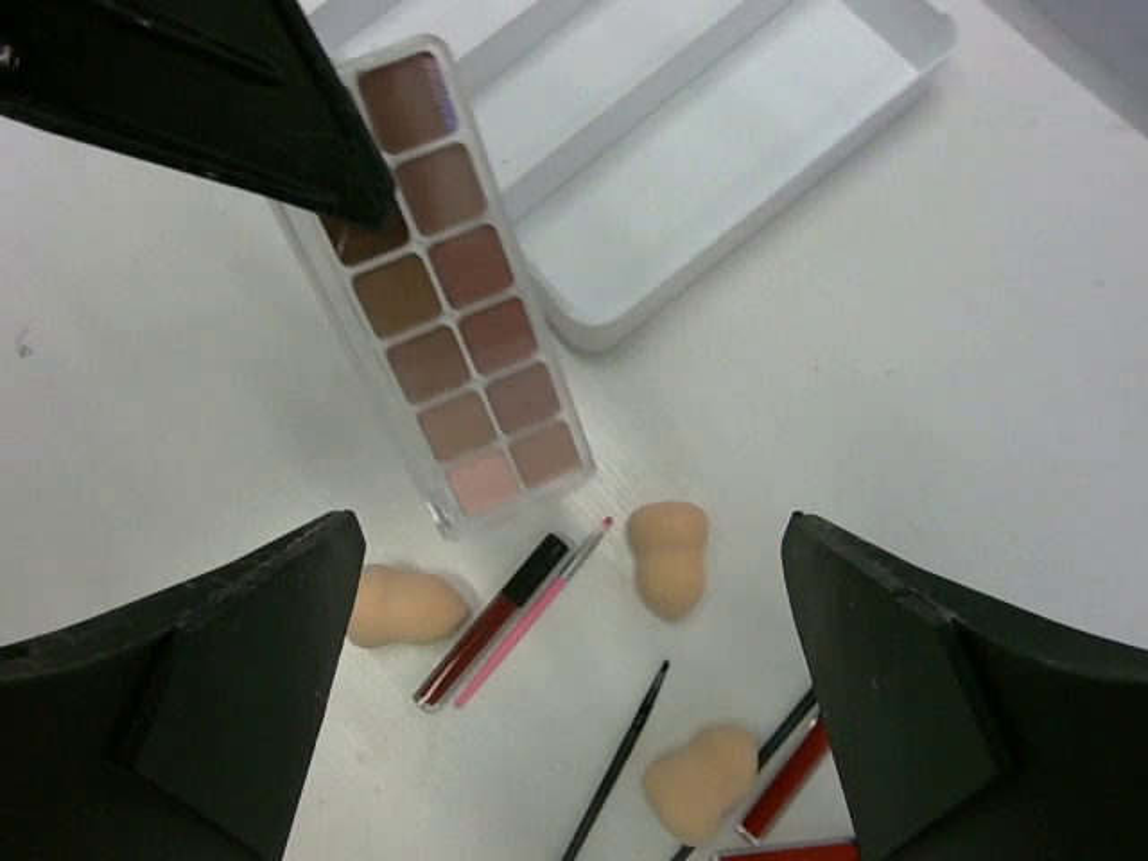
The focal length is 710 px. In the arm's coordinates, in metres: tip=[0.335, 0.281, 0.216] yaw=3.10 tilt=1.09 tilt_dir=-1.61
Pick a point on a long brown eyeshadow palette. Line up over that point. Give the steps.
Long brown eyeshadow palette: pixel (427, 300)
Where the gripper would land: (574, 567)
Error right in the picture ~ -0.037 m
Error up in the picture ~ 0.060 m
Picture right, in the arm's axes = (cos(yaw), sin(yaw)) = (cos(3.10), sin(3.10)) = (-0.999, 0.042)
Picture up, in the arm's axes = (-sin(yaw), cos(yaw)) = (-0.042, -0.999)
Move = error right * picture right + error up * picture up = -0.037 * (-0.999, 0.042) + 0.060 * (-0.042, -0.999) = (0.034, -0.061) m
Goal = tip + move = (0.335, 0.281) + (0.034, -0.061) = (0.369, 0.220) m
Length of the move = sqrt(0.034**2 + (-0.061)**2) = 0.070 m
Already lined up (within 0.02 m)? 0.070 >= 0.02, so no
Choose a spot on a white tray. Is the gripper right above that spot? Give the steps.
White tray: pixel (691, 183)
Where the gripper would land: (574, 567)
Error right in the picture ~ 0.066 m
Error up in the picture ~ 0.210 m
Picture right, in the arm's axes = (cos(yaw), sin(yaw)) = (cos(3.10), sin(3.10)) = (-0.999, 0.042)
Picture up, in the arm's axes = (-sin(yaw), cos(yaw)) = (-0.042, -0.999)
Move = error right * picture right + error up * picture up = 0.066 * (-0.999, 0.042) + 0.210 * (-0.042, -0.999) = (-0.075, -0.207) m
Goal = tip + move = (0.335, 0.281) + (-0.075, -0.207) = (0.260, 0.074) m
Length of the move = sqrt((-0.075)**2 + (-0.207)**2) = 0.220 m
Lined up (within 0.02 m)? 0.220 >= 0.02, so no
